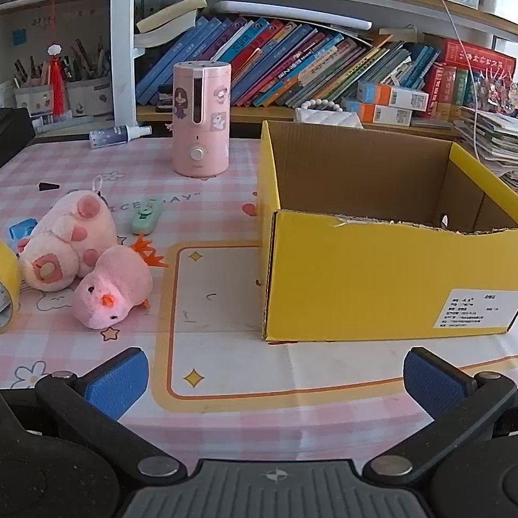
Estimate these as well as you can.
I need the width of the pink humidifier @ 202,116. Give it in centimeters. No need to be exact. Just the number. 8
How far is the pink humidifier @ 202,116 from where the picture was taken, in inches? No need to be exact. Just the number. 20
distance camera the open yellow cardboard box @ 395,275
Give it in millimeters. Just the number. 281
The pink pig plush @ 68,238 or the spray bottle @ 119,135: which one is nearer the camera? pink pig plush
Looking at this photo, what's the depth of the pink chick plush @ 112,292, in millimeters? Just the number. 295
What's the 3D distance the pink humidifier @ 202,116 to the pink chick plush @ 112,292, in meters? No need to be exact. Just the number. 0.31
